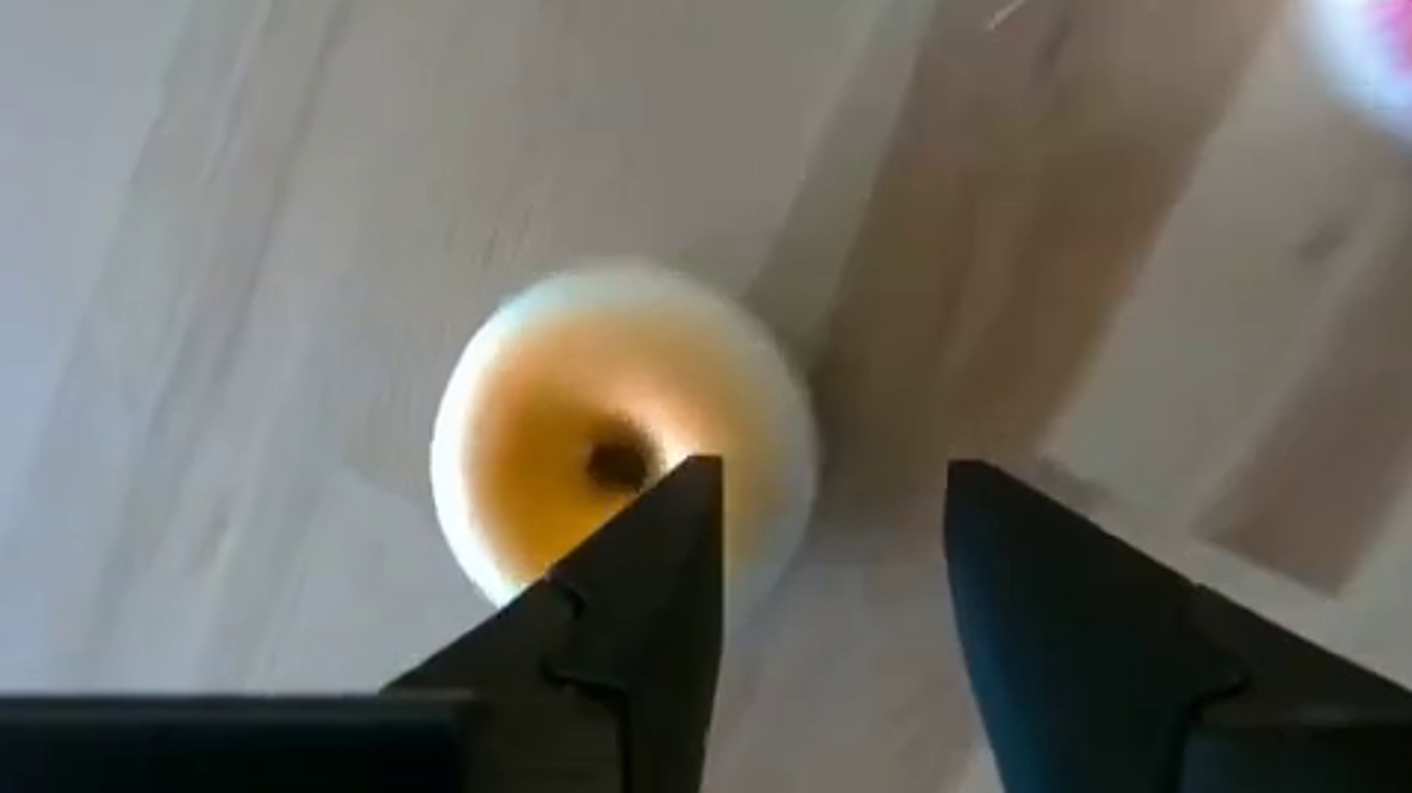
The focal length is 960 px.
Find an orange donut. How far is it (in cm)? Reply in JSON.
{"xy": [623, 374], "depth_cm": 11.6}
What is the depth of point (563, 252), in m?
0.131
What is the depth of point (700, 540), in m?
0.088
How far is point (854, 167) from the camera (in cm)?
12.5
